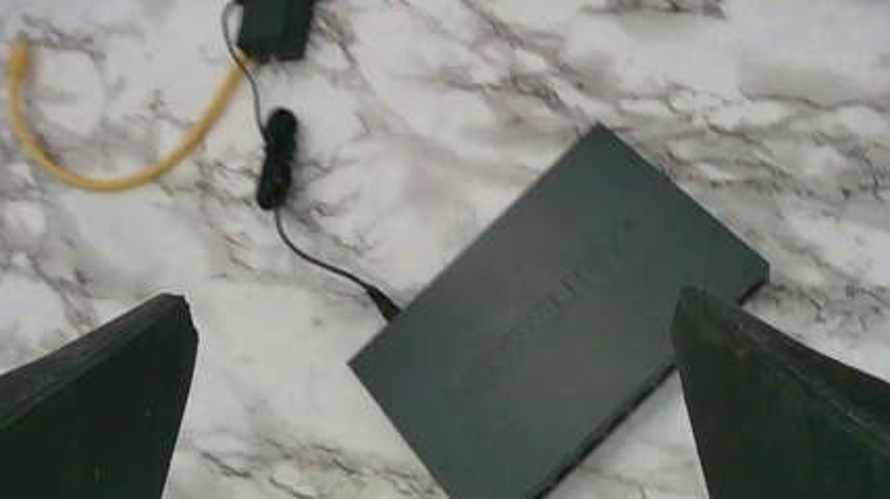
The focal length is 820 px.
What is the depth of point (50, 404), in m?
0.097
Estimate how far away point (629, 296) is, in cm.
33.5
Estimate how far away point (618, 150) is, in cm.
36.1
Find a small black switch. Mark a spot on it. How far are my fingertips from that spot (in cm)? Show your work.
Where the fingertips would meet: at (431, 312), depth ≈ 14.9 cm
Small black switch: at (277, 7), depth ≈ 46.6 cm
Ahead = object depth - fingertip depth = 46.6 - 14.9 = 31.7 cm
Right of the fingertips ≈ -10.1 cm
Down from the fingertips ≈ -13.2 cm
Distance = √(ahead² + right² + down²) = √(31.7² + (-10.1)² + (-13.2)²) = 35.8 cm
